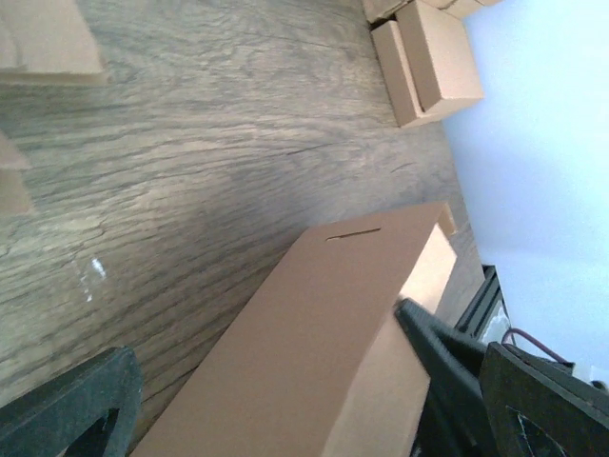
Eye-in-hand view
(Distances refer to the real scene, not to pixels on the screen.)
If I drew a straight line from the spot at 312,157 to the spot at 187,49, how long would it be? 0.146 meters
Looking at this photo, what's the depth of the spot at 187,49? 0.280 meters
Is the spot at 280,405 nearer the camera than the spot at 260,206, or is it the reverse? The spot at 280,405
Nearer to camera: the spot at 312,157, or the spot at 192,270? The spot at 192,270
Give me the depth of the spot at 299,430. 0.140 meters
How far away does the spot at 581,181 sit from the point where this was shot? 0.606 meters
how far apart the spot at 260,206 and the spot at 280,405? 0.180 meters
